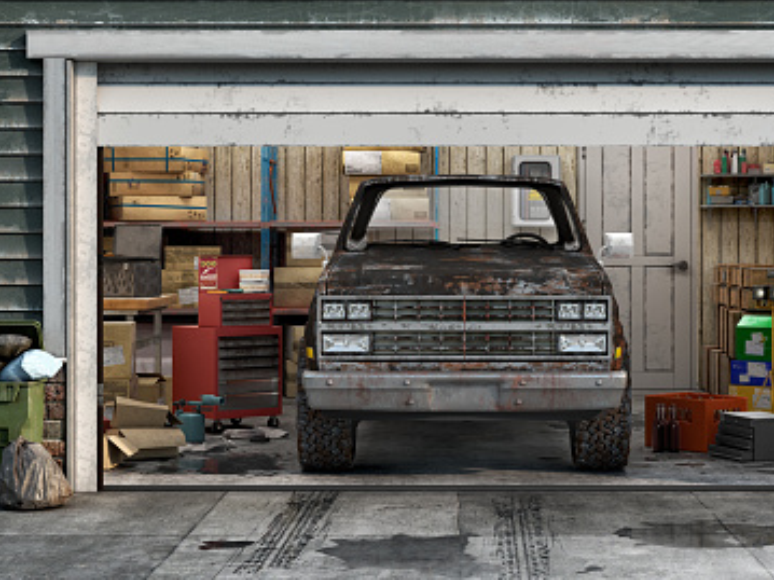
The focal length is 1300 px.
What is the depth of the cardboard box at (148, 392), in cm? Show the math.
Opposite edges: (130, 395), (171, 403)
Physical span ≈ 33.1 cm
Apparent span = √((171 - 130)² + (403 - 395)²) = 42 px
Distance from the camera = focal length × physical span / apparent span = 1300 × 33.1 / 42 = 1024.5 cm
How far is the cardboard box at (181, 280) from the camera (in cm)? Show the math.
Opposite edges: (161, 280), (197, 280)
Physical span ≈ 33.7 cm
Apparent span = 197 - 161 = 36 px
Distance from the camera = focal length × physical span / apparent span = 1300 × 33.7 / 36 = 1216.9 cm
